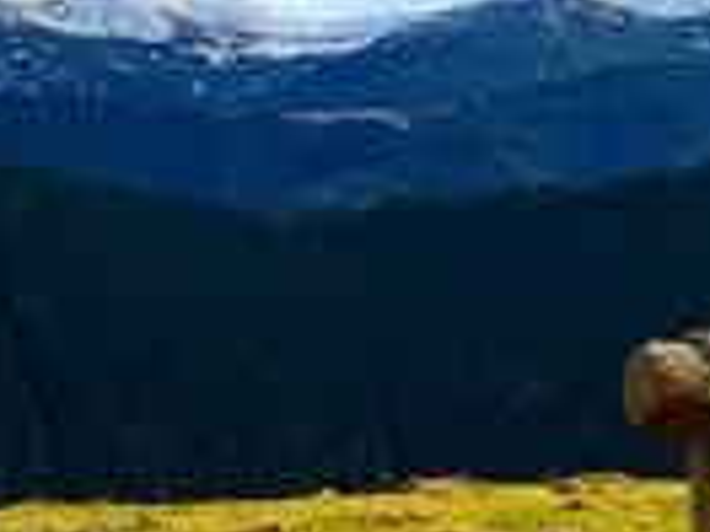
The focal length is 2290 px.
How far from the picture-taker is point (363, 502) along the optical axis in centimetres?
3595

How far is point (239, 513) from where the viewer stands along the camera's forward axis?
115ft

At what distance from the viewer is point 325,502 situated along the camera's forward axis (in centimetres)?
3683

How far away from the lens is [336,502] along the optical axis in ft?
120

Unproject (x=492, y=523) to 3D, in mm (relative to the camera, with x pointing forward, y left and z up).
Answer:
(31322, -1887, -3508)

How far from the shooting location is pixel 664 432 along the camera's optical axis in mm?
20751

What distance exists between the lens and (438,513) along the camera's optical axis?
1298 inches

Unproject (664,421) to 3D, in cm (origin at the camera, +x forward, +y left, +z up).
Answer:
(2056, -279, -142)

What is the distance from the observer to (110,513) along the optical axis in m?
35.5

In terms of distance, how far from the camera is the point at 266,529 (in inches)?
1207

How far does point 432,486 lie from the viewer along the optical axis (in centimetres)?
4020
